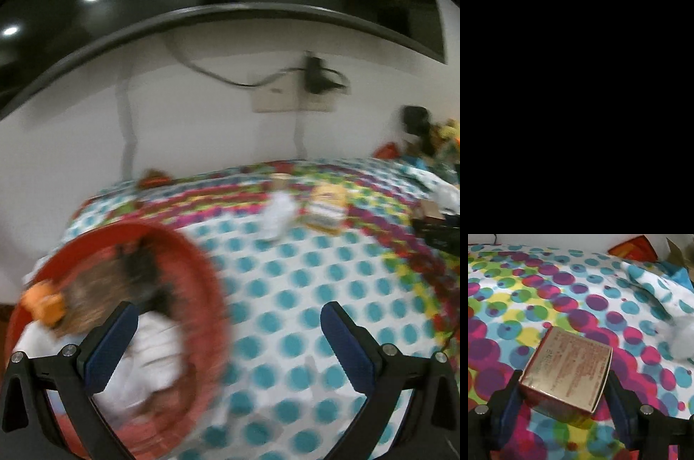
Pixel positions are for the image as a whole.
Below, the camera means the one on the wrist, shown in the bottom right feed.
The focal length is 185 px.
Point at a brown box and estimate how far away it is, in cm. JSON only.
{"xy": [566, 372], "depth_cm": 9.5}
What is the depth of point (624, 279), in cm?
25.5
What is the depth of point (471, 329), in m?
0.167
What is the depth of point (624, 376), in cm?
14.8
